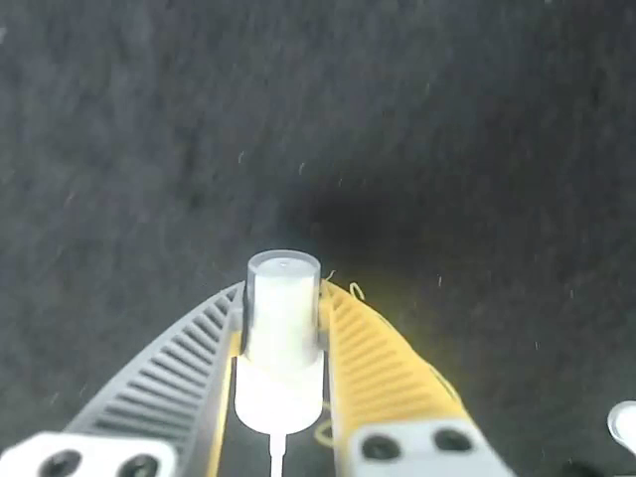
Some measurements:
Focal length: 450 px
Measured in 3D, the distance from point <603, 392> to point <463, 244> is 8.7 centimetres.
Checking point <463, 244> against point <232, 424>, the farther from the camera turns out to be point <232, 424>.
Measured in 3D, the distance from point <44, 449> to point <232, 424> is 11.7 centimetres.
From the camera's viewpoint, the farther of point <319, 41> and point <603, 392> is point <603, 392>.
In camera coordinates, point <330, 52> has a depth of 11.8 centimetres.
